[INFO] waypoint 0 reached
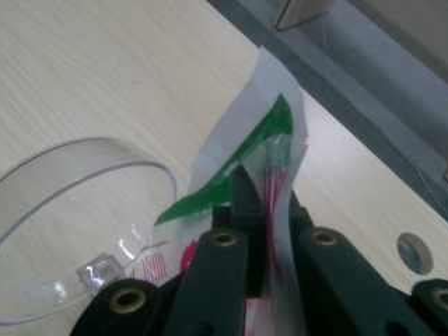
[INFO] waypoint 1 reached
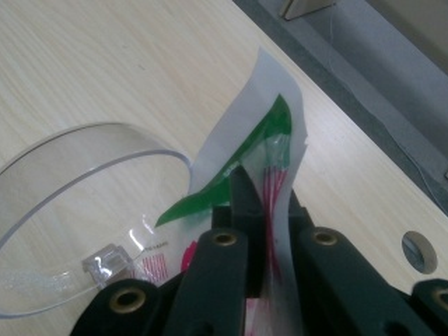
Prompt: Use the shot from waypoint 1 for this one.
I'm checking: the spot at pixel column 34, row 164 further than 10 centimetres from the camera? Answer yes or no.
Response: No.

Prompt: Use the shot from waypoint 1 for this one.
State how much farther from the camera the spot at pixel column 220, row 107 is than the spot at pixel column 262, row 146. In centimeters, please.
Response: Close to 24.8 centimetres.

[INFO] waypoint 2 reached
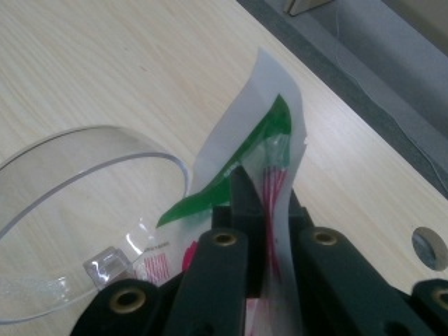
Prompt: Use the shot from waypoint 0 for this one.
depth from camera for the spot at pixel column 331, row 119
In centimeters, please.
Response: Depth: 42.3 centimetres.

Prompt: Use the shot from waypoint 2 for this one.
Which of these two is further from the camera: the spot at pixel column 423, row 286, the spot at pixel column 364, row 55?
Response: I think the spot at pixel column 364, row 55.

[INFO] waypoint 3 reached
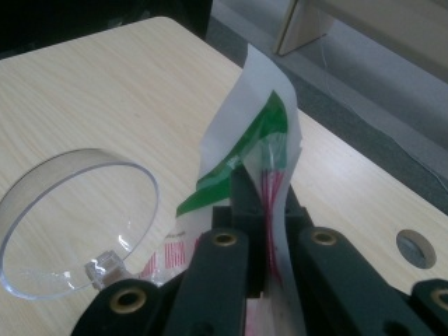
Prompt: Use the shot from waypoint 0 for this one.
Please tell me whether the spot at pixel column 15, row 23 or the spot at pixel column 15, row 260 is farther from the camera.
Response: Probably the spot at pixel column 15, row 23.

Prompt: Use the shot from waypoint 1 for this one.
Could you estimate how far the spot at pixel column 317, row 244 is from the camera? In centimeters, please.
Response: I'd estimate 6.8 centimetres.

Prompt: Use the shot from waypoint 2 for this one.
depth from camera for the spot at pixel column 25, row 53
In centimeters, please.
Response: Around 30.4 centimetres.

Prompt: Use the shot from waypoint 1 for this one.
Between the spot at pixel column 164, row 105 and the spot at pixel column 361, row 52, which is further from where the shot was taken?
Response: Farther: the spot at pixel column 361, row 52

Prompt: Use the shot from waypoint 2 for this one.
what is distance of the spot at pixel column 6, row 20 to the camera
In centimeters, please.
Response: It's 31.5 centimetres away.

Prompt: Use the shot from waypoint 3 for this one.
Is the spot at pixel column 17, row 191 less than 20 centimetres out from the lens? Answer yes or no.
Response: Yes.

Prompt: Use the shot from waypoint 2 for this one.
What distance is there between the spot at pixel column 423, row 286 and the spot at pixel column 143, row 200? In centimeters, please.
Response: Looks like 23.9 centimetres.

